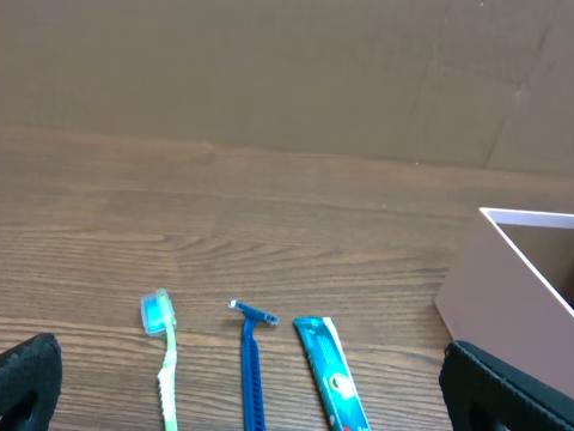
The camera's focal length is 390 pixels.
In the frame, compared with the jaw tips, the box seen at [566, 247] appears higher.
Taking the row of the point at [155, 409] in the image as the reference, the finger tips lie above it.
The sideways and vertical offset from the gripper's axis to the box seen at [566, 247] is 25.4 centimetres to the right and 8.8 centimetres down.
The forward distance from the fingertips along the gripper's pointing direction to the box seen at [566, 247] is 20.0 centimetres.
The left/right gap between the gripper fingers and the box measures 25.4 centimetres to the right.
